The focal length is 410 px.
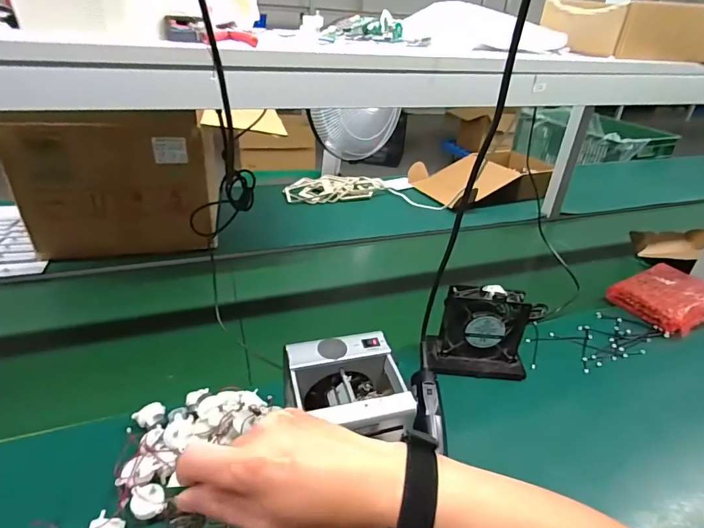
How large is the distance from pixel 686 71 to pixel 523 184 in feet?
2.24

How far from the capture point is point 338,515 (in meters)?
0.25

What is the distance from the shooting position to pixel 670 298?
789 mm

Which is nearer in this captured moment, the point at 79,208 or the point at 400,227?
the point at 79,208

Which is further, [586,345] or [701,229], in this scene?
[701,229]

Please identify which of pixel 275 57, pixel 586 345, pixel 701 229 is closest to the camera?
pixel 275 57

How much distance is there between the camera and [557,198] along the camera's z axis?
3.844 ft

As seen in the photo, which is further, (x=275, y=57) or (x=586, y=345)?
(x=586, y=345)

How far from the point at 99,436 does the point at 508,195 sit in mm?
1194

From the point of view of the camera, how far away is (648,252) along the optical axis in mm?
1041

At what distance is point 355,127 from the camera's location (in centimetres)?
130.2

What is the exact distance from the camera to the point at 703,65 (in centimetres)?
59.2

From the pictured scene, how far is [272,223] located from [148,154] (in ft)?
1.50

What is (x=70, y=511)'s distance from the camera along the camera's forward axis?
0.56 m

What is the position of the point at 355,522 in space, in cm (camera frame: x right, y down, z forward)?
(0.2, 15.5, 24.8)

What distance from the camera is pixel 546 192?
1208mm

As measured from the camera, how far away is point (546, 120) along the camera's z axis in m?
2.13

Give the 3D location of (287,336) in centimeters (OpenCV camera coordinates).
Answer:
(-11.2, 12.8, 73.2)

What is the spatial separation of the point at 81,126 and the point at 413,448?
2.709ft

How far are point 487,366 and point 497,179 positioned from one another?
74.3 cm

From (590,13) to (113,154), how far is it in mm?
842

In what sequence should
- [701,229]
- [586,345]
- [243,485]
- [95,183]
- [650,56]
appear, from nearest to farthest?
1. [243,485]
2. [650,56]
3. [586,345]
4. [95,183]
5. [701,229]

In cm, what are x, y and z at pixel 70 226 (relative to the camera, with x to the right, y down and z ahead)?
(-55.3, -7.3, 83.5)
